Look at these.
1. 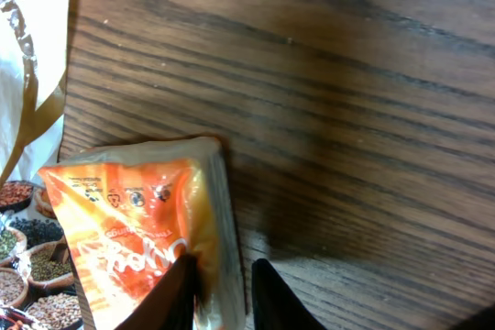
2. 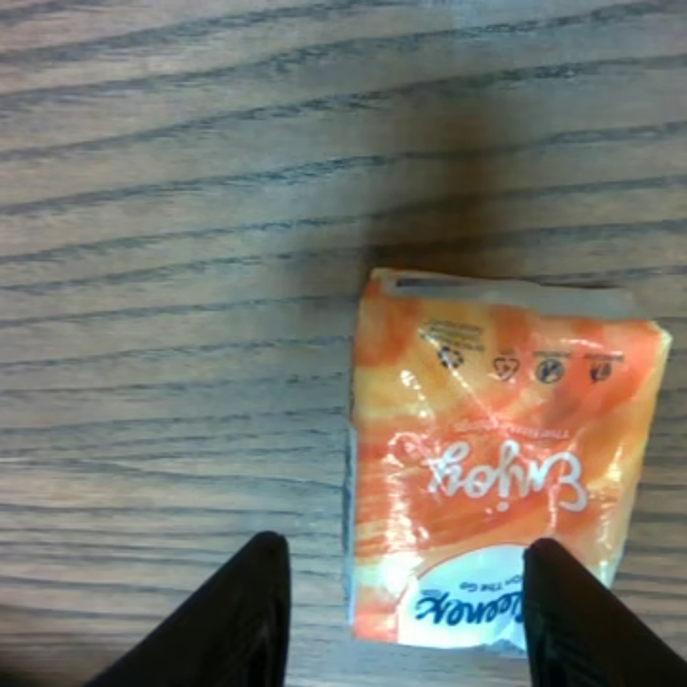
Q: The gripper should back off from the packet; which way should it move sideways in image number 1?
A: right
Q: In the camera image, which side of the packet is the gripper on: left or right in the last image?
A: left
